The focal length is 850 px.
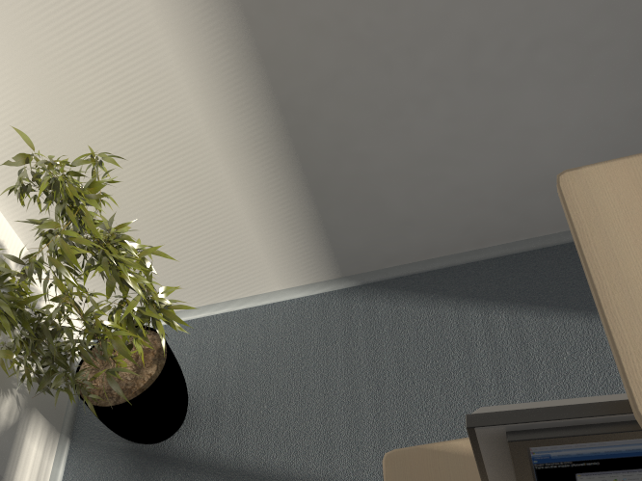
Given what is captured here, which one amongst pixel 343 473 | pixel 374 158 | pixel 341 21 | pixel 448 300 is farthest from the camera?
pixel 448 300

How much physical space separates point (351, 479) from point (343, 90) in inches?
46.7

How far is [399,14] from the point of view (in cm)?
245

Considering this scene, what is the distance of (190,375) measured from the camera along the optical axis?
121 inches

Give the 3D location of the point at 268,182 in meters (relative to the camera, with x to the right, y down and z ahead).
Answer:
(-0.18, -0.19, 2.86)

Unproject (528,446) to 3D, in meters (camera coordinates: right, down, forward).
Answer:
(0.26, 0.26, 1.09)

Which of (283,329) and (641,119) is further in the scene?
(283,329)

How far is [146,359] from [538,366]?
1.26 metres

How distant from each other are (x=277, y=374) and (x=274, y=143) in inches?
31.9

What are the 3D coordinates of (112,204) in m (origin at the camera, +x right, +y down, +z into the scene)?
(-0.72, -0.12, 2.92)

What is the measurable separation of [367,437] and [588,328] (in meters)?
0.79

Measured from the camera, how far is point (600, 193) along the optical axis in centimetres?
110

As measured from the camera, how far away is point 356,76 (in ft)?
8.49

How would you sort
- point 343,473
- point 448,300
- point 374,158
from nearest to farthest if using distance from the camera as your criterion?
point 343,473, point 374,158, point 448,300

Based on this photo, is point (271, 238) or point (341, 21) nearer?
point (341, 21)

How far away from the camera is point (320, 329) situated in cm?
307

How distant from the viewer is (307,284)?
320 centimetres

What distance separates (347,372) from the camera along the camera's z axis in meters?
2.89

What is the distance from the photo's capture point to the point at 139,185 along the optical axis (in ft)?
9.38

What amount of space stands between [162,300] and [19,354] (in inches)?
18.3

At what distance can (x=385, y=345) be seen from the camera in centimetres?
293

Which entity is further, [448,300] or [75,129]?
[448,300]

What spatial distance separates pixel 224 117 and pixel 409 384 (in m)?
1.05
